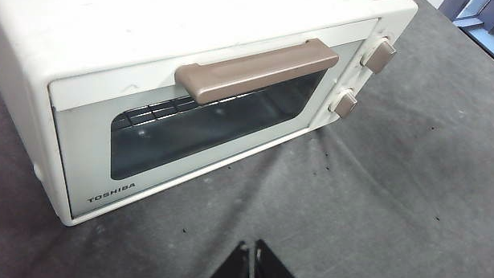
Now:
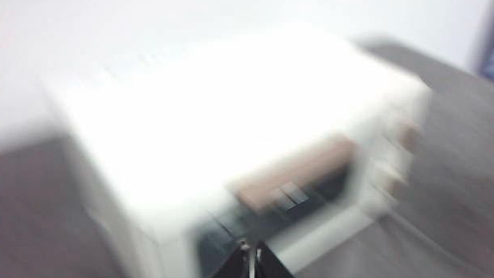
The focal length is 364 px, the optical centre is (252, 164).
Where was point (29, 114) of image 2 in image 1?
out of view
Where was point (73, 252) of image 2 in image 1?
out of view
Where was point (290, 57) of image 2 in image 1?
out of view
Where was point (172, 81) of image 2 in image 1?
out of view
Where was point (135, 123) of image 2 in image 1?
out of view
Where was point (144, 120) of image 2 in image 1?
out of view
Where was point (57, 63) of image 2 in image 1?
out of view
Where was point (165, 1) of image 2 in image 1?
out of view
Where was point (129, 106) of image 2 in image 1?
out of view
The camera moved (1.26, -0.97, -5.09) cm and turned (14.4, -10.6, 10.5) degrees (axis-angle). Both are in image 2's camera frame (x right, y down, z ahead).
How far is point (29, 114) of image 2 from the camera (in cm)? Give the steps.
Match in image 1: out of view, so can't triangulate
Depth ~ 65.8 cm
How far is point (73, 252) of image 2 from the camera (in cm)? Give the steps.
Match in image 1: out of view, so can't triangulate
Depth ~ 46.8 cm
